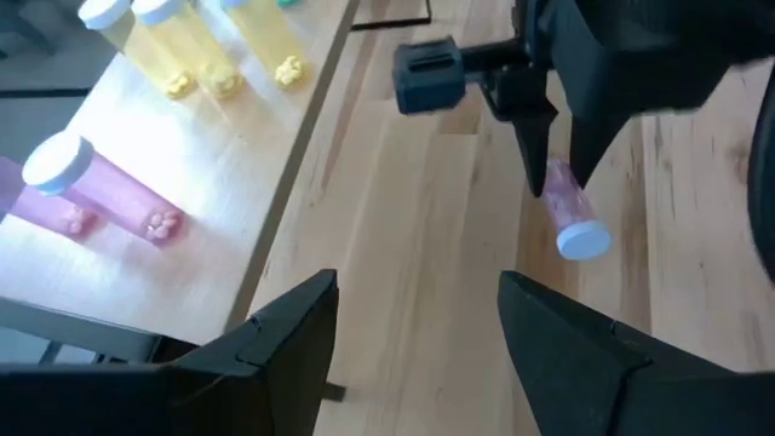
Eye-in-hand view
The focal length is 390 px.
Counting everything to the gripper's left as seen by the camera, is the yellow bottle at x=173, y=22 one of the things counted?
yes
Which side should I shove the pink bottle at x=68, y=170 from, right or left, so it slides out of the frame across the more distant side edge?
left
